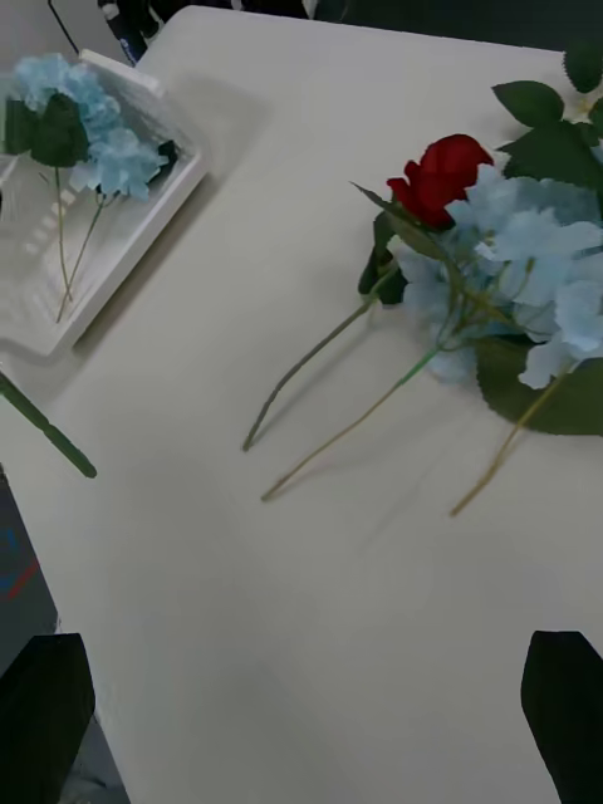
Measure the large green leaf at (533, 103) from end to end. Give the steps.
Actual size ≈ 4.6 cm
Endpoints: (503, 103), (563, 103)
Size in the image = 563 - 503 = 60 px
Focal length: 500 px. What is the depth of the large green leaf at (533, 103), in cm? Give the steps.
Distance = focal length * actual size / size in the image = 500 * 4.6 / 60 = 38.3 cm
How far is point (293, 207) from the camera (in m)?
0.537
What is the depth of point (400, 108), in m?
0.503
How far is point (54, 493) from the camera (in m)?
0.593
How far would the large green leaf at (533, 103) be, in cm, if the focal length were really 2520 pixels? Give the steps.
Distance = focal length * actual size / size in the image = 2520 * 4.6 / 60 = 193.2 cm
